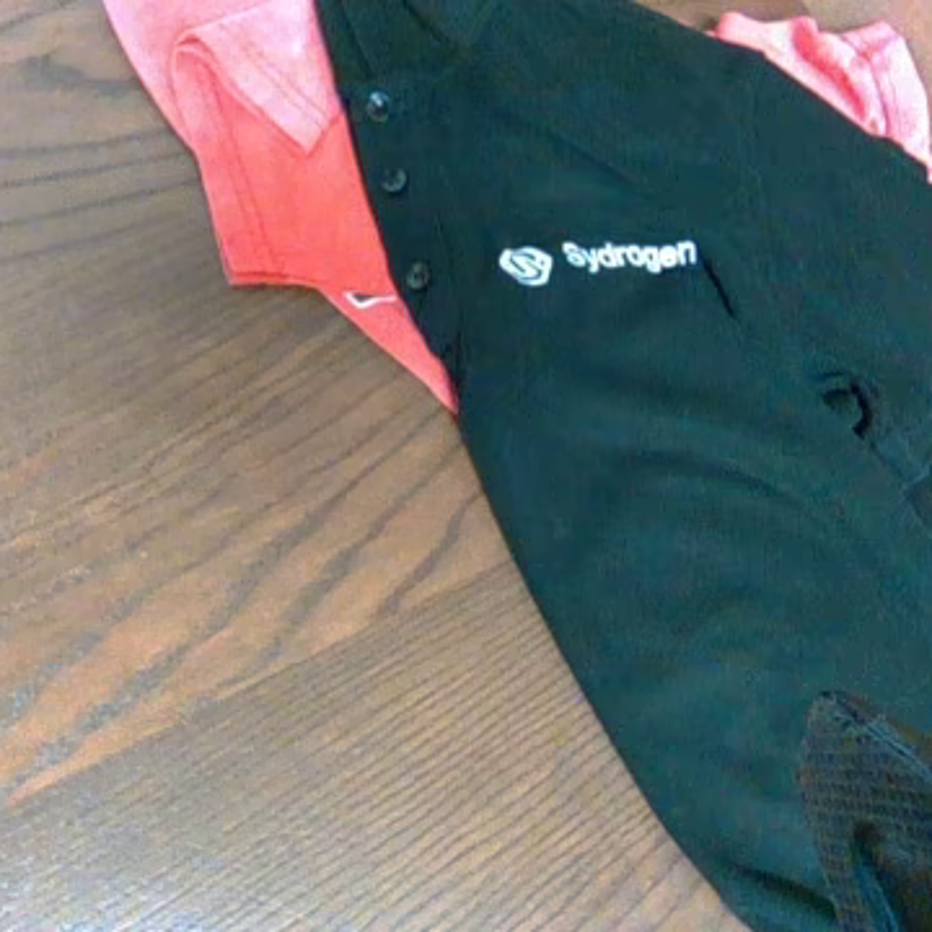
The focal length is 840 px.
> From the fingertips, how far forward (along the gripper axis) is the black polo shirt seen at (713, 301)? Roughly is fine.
11 inches
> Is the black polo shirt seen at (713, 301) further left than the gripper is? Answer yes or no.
no
